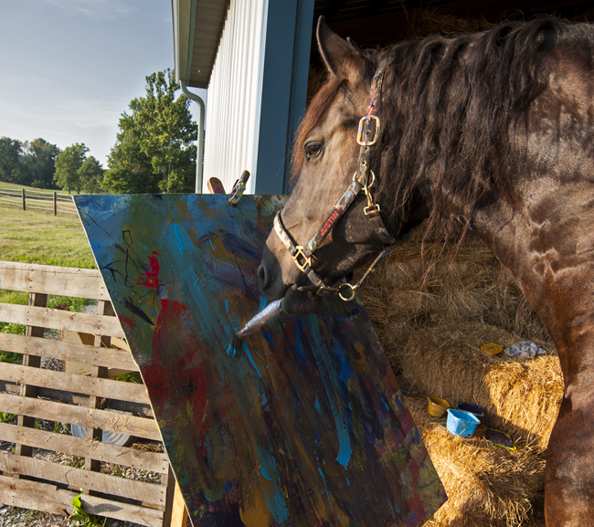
As far as I can tell, the paintbrush is 854mm from the camera.
